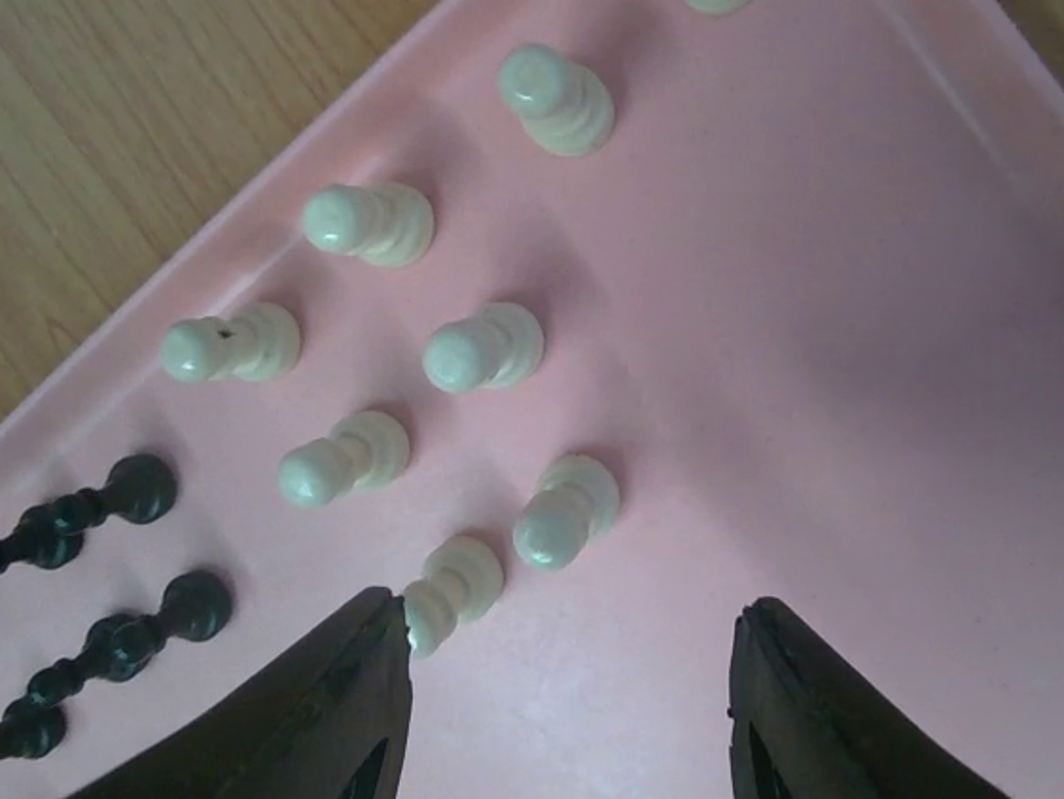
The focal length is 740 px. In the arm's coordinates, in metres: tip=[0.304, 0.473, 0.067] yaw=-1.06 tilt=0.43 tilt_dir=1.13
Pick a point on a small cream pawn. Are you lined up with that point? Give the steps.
Small cream pawn: at (254, 345)
Spot straight below the gripper: (643, 527)
Error right in the picture ≈ -0.075 m
Error up in the picture ≈ 0.034 m
Picture right, in the arm's axes = (cos(yaw), sin(yaw)) = (cos(-1.06), sin(-1.06)) = (0.489, -0.872)
Picture up, in the arm's axes = (-sin(yaw), cos(yaw)) = (0.872, 0.489)
Move = error right × picture right + error up × picture up = -0.075 × (0.489, -0.872) + 0.034 × (0.872, 0.489) = (-0.007, 0.082) m
Goal = tip + move = (0.304, 0.473) + (-0.007, 0.082) = (0.297, 0.555) m
Distance to move = √((-0.007)² + 0.082²) = 0.082 m
Lined up (within 0.02 m)? 0.082 ≥ 0.02, so no
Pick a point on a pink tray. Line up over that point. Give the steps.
Pink tray: at (847, 288)
Spot straight below the gripper: (643, 527)
Error right in the picture ≈ 0.034 m
Error up in the picture ≈ 0.045 m
Picture right, in the arm's axes = (cos(yaw), sin(yaw)) = (cos(-1.06), sin(-1.06)) = (0.489, -0.872)
Picture up, in the arm's axes = (-sin(yaw), cos(yaw)) = (0.872, 0.489)
Move = error right × picture right + error up × picture up = 0.034 × (0.489, -0.872) + 0.045 × (0.872, 0.489) = (0.056, -0.008) m
Goal = tip + move = (0.304, 0.473) + (0.056, -0.008) = (0.360, 0.465) m
Distance to move = √(0.056² + (-0.008)²) = 0.057 m
Lined up before the move (within 0.02 m)? 0.057 ≥ 0.02, so no
